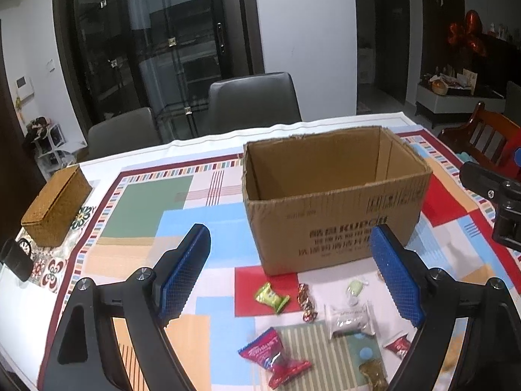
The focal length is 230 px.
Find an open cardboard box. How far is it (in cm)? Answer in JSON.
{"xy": [331, 206], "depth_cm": 24.9}
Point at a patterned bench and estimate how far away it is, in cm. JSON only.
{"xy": [149, 206], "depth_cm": 46.8}
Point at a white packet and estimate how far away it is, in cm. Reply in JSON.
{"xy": [348, 318], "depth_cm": 23.2}
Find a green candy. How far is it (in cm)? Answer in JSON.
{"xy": [271, 298], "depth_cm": 27.8}
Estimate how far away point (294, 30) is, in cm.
120.9
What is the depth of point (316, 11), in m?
1.151
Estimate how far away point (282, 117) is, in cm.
96.5
